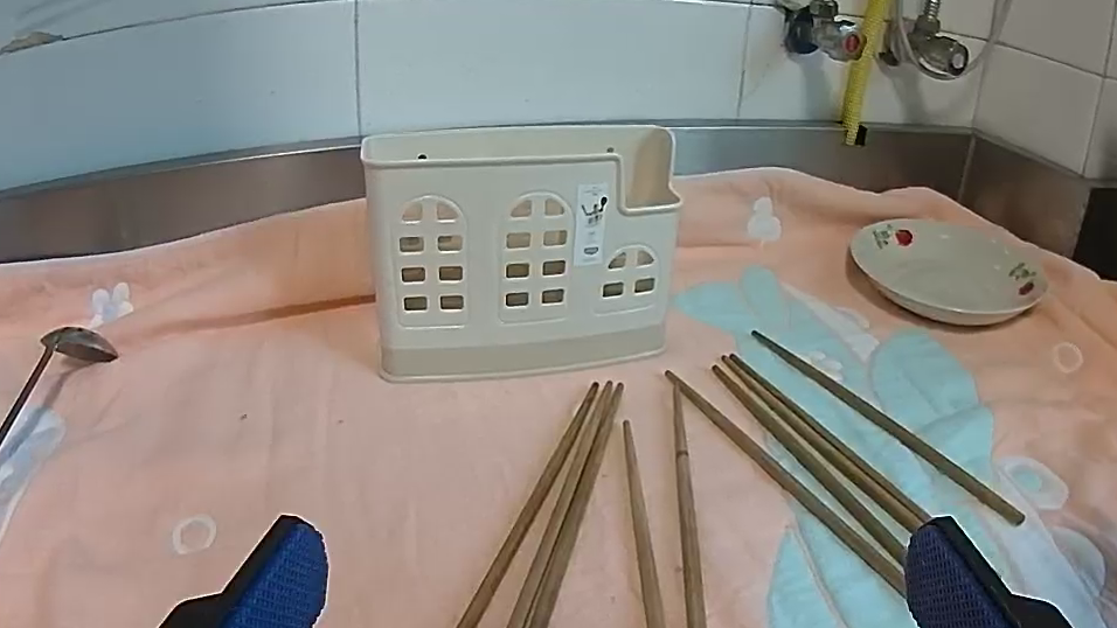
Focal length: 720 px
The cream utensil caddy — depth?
0.413 metres.
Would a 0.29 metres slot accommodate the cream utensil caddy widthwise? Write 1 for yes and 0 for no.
1
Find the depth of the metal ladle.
0.380 metres.
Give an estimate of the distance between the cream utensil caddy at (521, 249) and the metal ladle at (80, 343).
0.307 metres.
